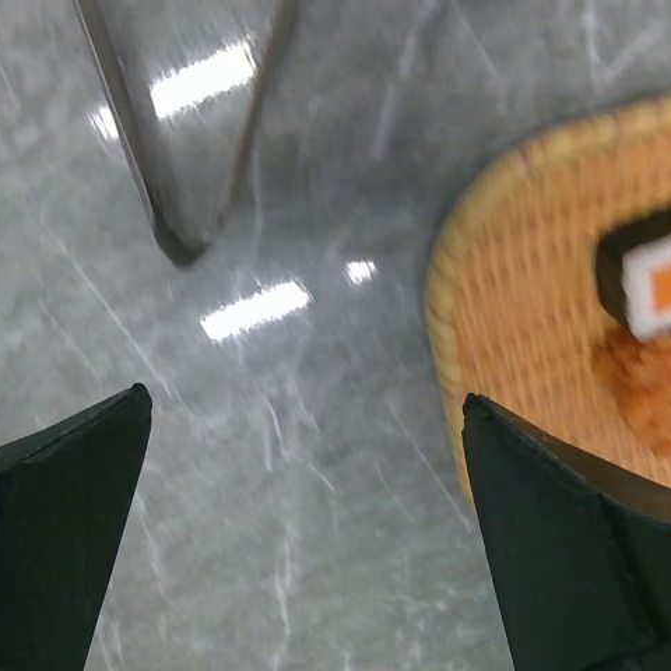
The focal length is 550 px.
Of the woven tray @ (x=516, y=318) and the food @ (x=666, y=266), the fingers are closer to the woven tray.
